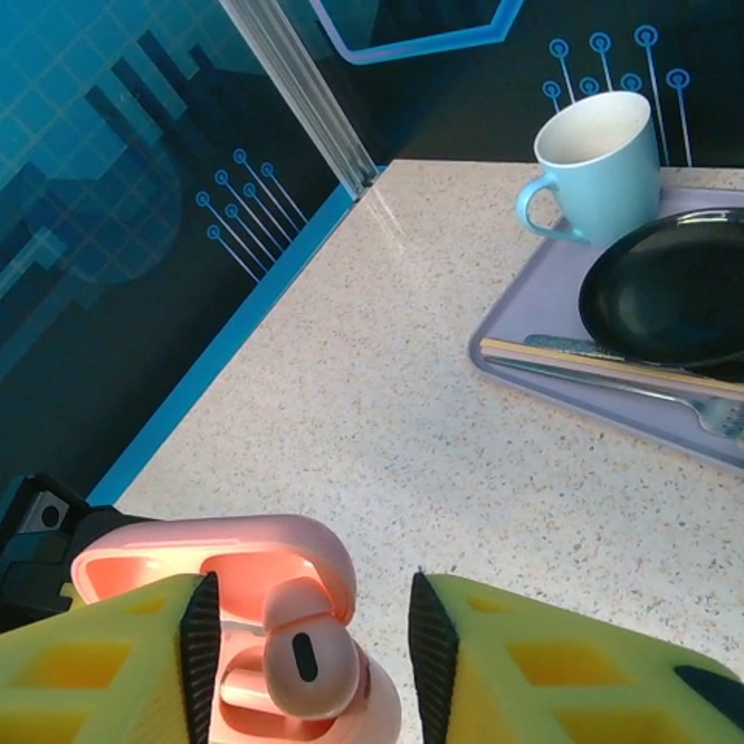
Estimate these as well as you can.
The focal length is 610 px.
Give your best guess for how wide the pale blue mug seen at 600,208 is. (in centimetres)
Somewhere near 9.0 centimetres.
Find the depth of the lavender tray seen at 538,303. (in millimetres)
It's about 522 millimetres away.
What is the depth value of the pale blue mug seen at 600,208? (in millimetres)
The camera is 478 millimetres from the pale blue mug seen at 600,208.
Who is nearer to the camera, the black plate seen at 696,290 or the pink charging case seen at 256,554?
The pink charging case is nearer.
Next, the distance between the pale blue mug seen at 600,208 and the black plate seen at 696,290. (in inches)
They're about 3.8 inches apart.
